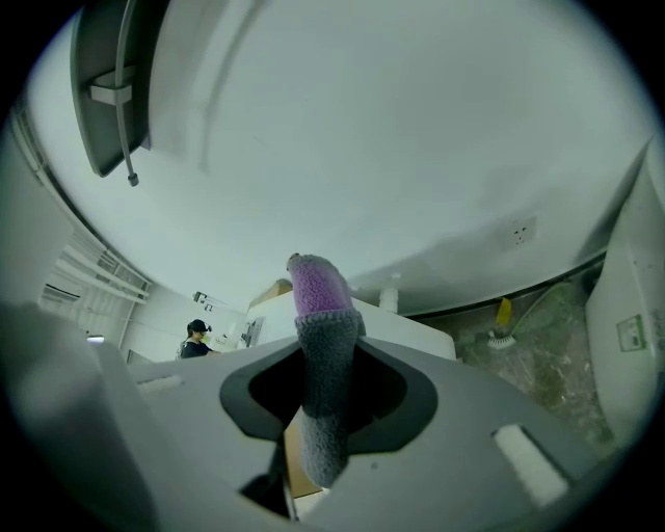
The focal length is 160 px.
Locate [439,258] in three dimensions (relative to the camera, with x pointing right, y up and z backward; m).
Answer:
(0.236, 0.003, -0.306)

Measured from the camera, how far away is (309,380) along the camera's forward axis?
0.261 feet

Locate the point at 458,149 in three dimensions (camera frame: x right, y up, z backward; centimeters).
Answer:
(15.1, 13.2, -13.3)

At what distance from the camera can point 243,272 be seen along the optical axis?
1.783 ft

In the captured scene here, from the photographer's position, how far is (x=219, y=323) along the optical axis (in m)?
2.502

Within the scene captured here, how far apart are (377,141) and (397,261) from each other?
254 mm

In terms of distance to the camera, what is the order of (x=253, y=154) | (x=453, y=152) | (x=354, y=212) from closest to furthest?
(x=453, y=152) < (x=253, y=154) < (x=354, y=212)

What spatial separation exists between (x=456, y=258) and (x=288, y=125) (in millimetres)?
392

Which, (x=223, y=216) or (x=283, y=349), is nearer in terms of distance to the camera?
(x=283, y=349)

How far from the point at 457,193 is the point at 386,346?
0.232 m

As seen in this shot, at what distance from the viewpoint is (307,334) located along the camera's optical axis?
0.083 m

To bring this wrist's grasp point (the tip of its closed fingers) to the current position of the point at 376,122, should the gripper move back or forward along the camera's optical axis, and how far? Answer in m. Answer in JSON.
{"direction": "forward", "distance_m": 0.028}

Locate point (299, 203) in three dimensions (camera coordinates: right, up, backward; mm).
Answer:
(-52, 92, -246)

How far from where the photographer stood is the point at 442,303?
0.518 meters

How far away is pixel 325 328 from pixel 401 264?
315 mm

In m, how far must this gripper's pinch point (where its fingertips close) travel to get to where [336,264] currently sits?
0.290

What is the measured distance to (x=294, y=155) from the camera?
180 millimetres

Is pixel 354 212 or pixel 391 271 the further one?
pixel 391 271

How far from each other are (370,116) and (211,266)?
72.3cm

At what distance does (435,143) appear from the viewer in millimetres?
137

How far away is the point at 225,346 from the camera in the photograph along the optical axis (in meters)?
0.481

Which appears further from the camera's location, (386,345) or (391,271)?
(391,271)

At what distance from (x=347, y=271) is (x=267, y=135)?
0.342 m

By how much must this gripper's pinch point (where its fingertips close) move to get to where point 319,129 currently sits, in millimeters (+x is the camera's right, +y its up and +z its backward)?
(-7, 203, -43)

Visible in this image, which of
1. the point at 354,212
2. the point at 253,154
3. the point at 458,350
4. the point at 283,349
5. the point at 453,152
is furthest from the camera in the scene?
the point at 458,350

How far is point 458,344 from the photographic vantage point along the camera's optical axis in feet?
1.726

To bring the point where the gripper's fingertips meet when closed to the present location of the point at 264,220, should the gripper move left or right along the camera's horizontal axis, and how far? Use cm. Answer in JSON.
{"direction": "left", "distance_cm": 12.7}
